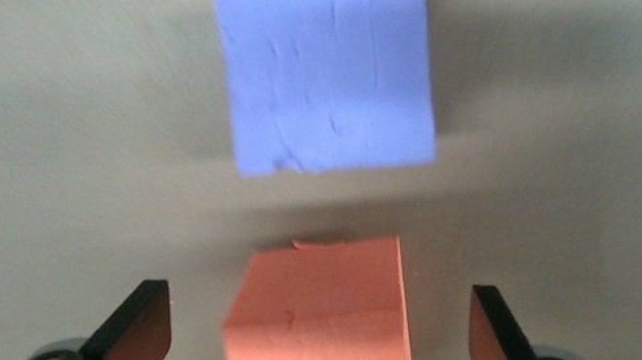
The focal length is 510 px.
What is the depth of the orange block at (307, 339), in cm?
16.1
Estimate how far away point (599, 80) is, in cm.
20.6
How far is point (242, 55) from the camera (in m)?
0.15
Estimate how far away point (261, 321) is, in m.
0.16
